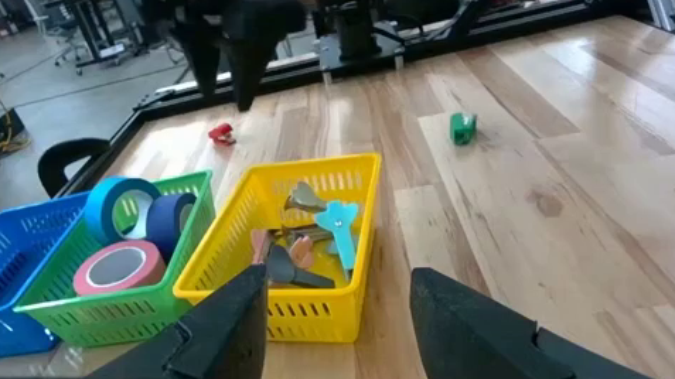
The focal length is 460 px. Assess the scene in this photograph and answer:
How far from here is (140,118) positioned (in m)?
0.746

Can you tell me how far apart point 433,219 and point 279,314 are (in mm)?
159

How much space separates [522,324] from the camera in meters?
0.077

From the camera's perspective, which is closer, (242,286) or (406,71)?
(242,286)

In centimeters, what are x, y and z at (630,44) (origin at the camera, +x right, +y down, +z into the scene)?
(35.6, -17.6, 59.7)

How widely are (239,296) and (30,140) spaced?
4.197 meters

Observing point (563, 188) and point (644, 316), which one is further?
point (563, 188)

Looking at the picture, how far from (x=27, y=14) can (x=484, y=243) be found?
212.80 inches

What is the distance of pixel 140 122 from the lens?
2.438ft

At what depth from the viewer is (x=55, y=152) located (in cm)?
58.8

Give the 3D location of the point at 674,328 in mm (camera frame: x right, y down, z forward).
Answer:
(177, 74, 251)

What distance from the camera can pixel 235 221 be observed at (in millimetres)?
353

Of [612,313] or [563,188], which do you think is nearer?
[612,313]

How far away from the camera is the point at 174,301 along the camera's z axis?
28.0 cm

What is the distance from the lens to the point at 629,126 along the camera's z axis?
1.423ft

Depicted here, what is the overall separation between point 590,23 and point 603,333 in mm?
579

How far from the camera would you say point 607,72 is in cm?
53.9
